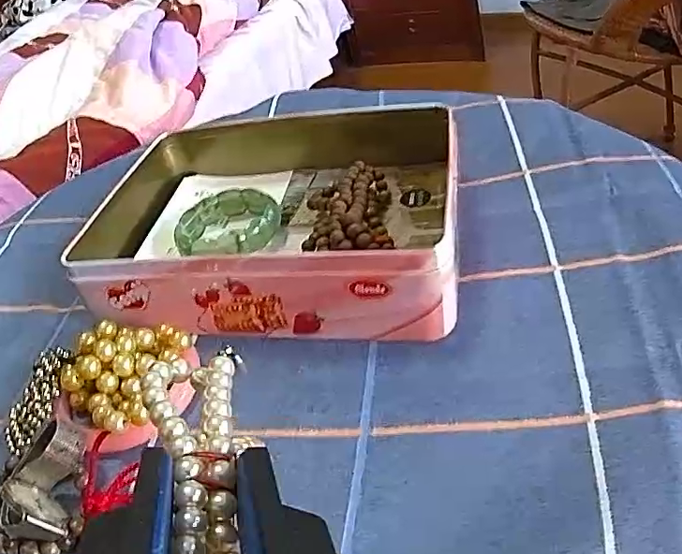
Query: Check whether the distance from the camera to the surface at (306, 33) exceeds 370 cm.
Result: Nope.
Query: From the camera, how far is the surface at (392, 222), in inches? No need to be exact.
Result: 13 in.
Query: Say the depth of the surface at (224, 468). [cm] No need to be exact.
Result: 11 cm.
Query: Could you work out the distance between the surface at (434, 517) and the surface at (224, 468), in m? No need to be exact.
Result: 0.11 m.
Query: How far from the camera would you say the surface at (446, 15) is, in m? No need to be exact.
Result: 1.96 m.
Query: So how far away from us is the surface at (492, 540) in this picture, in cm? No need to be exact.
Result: 18 cm.
